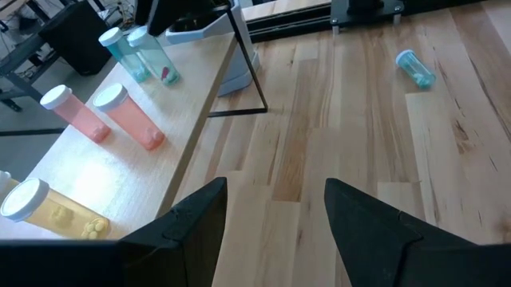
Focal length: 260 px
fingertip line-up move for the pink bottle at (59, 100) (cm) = 19.3 to the left, 1.4 up
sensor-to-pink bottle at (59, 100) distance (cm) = 23.6
